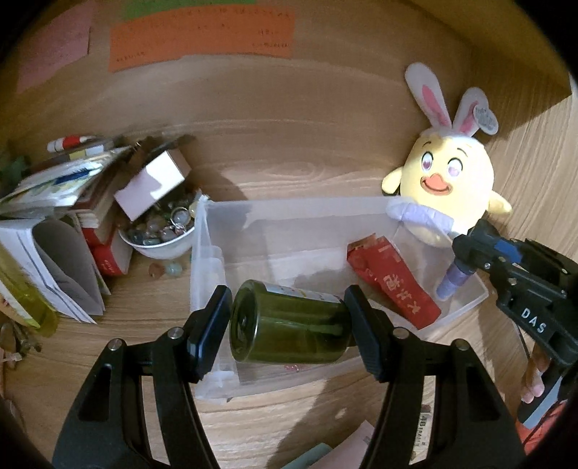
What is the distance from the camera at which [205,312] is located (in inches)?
3.40

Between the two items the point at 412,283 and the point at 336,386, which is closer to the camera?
the point at 336,386

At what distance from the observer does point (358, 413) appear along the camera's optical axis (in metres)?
0.14

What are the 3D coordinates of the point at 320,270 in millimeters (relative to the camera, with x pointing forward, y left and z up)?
(250, -37, -43)

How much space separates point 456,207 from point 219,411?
0.34m

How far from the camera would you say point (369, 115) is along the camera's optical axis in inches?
10.50

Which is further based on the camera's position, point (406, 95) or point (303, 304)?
point (406, 95)

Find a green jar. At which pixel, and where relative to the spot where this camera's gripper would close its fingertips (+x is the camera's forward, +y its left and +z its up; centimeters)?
(289, 324), offset (-4.3, 0.0, -0.4)

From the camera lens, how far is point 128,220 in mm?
187

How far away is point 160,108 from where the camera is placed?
189mm

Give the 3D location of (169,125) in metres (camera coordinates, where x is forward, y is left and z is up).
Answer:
(0.205, 0.136, 0.123)

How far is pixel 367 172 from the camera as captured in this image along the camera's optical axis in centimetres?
33.6

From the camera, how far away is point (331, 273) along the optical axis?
248mm

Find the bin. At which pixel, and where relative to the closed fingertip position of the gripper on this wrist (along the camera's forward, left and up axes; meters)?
(289, 213), offset (0.092, -0.001, 0.054)

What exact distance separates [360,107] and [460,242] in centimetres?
21.7

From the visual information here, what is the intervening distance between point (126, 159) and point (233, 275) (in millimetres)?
166

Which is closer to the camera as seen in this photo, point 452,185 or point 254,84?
point 254,84

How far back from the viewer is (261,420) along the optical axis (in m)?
0.13

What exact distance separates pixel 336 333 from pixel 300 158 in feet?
0.80
